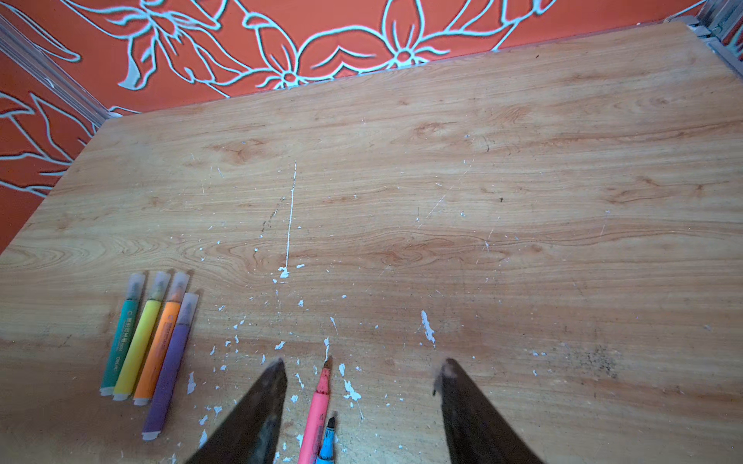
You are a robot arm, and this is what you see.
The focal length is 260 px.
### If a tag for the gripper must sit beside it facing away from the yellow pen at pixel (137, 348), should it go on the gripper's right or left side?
Right.

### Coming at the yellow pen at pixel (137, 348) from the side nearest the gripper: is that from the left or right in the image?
Right.

